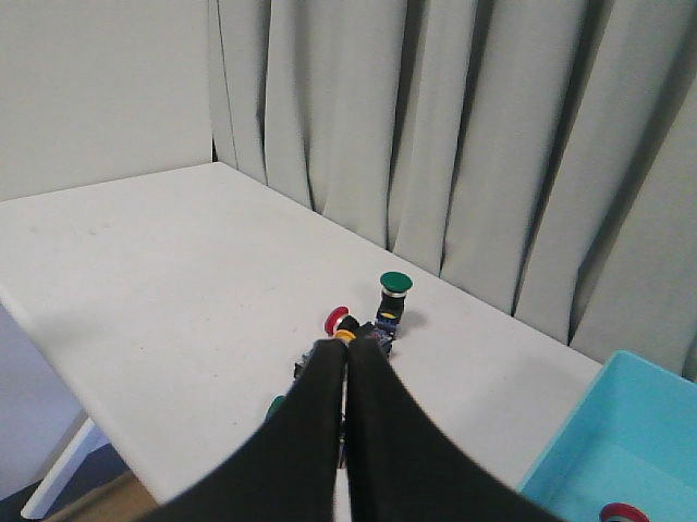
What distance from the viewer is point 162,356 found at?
0.579 metres

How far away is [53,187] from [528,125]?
0.735 metres

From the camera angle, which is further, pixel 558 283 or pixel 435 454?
pixel 558 283

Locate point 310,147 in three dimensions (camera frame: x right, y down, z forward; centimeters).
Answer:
(-5.6, -16.8, 89.0)

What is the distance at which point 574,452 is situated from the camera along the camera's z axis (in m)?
0.488

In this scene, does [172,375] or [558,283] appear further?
[558,283]

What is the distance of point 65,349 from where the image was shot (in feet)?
1.878

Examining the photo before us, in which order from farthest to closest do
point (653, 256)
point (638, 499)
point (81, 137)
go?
point (81, 137), point (653, 256), point (638, 499)

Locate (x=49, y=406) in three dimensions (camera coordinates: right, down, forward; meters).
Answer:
(-0.550, 0.294, 1.008)

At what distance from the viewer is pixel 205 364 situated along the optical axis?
574 millimetres

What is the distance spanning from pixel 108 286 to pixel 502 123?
0.518 meters

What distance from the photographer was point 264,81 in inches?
35.27

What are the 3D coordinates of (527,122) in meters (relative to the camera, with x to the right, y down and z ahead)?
(0.202, -0.139, 0.595)

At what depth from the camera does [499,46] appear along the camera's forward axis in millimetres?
603

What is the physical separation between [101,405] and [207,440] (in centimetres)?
11.1

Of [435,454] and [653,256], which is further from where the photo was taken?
[653,256]

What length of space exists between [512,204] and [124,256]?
1.694 ft

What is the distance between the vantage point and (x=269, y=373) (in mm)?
573

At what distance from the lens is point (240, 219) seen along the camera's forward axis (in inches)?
34.43

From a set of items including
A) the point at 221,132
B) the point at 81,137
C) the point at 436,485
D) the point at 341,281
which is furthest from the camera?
the point at 221,132

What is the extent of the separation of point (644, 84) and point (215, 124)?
75.4cm

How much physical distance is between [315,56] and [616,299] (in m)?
0.530

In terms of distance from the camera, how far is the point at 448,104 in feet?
2.160
